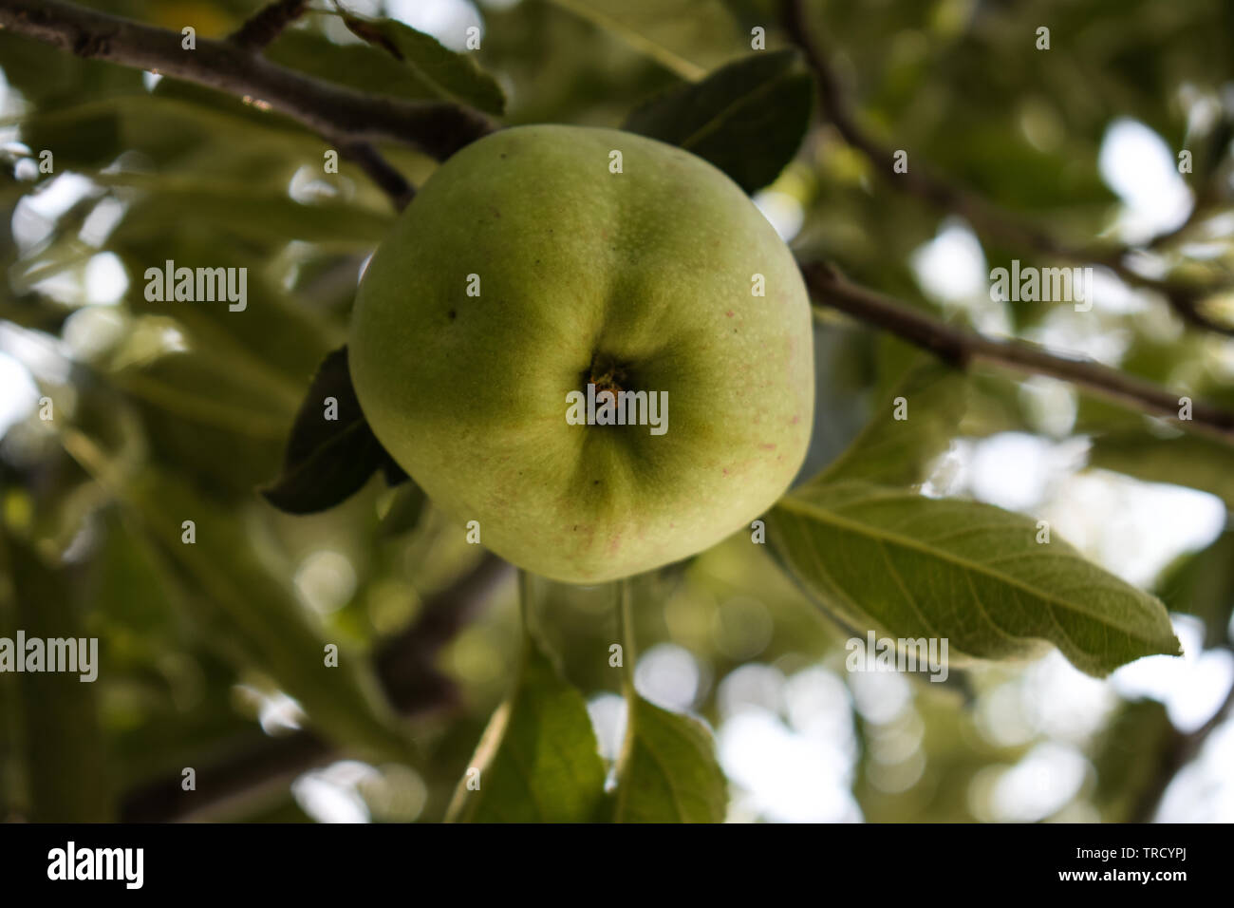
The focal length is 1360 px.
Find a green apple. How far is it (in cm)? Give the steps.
Pixel: (570, 323)
Endpoints: (400, 218), (781, 489)
Size in the image = √((781 - 400)² + (489 - 218)²) = 468 px
Actual size ≈ 7.0 cm
Depth = focal length × actual size / size in the image = 1360 × 7.0 / 468 = 20.3 cm
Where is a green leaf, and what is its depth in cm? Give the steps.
Pixel: (961, 578)
Endpoints: (768, 522), (1175, 641)
Size in the image = √((1175 - 768)² + (641 - 522)²) = 424 px
Actual size ≈ 7.3 cm
Depth = focal length × actual size / size in the image = 1360 × 7.3 / 424 = 23.4 cm
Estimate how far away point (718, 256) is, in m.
0.204
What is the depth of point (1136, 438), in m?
0.333
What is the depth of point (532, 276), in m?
0.196
